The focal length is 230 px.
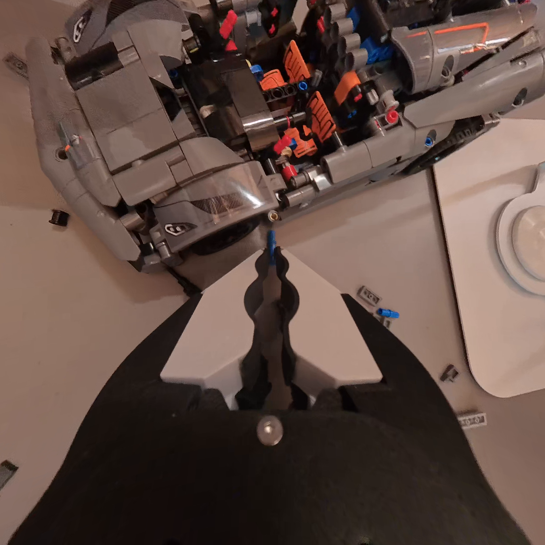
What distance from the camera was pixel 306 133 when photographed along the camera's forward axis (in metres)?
0.130

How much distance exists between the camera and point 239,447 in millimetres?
47

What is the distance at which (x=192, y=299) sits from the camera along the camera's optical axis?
9.1cm

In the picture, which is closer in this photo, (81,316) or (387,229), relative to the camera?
(81,316)

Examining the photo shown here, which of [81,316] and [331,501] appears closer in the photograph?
[331,501]

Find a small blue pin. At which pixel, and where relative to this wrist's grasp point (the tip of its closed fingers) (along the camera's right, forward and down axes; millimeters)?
(271, 239), offset (-1, 0, -7)

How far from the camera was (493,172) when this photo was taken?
0.193m

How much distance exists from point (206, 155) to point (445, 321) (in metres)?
0.199

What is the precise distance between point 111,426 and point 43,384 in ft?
0.385

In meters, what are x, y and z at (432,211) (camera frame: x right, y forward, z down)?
(0.128, 0.183, -0.049)

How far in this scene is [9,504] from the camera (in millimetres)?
117

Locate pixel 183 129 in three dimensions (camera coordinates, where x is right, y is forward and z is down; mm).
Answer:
(-39, 99, -62)

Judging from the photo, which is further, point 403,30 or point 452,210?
point 452,210

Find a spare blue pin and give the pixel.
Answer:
[387, 313]

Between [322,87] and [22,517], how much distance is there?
0.933ft

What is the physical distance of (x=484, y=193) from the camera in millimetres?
190

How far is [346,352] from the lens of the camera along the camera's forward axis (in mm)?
71

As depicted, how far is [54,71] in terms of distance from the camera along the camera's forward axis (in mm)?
101

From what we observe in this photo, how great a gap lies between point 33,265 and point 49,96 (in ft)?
0.289
